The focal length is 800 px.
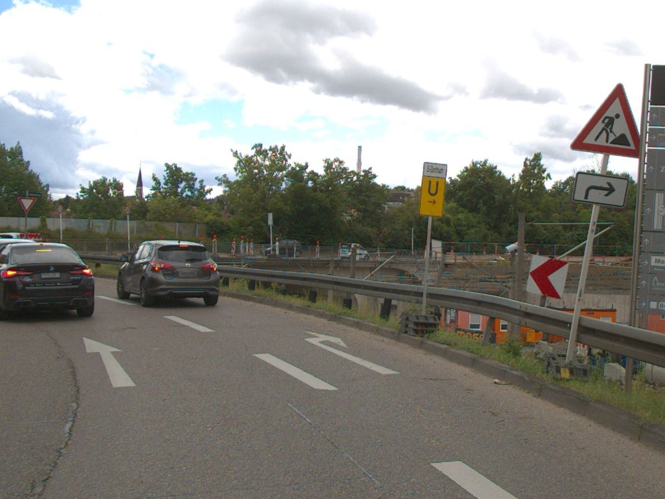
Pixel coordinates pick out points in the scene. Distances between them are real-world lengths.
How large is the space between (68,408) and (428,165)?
712 centimetres

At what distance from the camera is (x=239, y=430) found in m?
6.83

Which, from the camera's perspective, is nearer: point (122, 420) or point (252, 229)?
point (122, 420)

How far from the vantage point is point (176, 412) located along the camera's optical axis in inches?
299

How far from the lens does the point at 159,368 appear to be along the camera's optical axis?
33.6 ft

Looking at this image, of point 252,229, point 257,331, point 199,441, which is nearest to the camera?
point 199,441

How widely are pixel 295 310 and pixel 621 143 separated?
36.4 ft

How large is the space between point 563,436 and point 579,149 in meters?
3.48

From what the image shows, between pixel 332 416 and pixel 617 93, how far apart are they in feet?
14.6

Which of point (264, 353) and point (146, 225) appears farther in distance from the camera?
point (146, 225)

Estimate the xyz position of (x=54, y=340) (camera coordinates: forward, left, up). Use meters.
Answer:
(13.24, 4.45, -1.38)

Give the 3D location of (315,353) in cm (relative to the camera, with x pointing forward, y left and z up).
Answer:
(1175, 24, -145)

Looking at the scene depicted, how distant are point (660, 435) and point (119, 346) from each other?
835 centimetres

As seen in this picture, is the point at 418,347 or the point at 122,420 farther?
the point at 418,347

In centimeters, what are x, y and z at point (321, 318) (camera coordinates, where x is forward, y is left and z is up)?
(1688, 24, -138)

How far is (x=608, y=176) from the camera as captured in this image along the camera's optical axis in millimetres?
8679

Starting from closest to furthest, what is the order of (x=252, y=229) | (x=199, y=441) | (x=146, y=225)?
(x=199, y=441)
(x=146, y=225)
(x=252, y=229)

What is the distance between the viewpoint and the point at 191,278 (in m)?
18.9

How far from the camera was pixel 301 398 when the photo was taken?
8.21 metres

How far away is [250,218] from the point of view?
3131 inches

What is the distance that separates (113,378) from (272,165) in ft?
235

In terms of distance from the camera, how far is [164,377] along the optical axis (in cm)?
963

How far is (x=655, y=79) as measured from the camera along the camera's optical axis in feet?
27.0
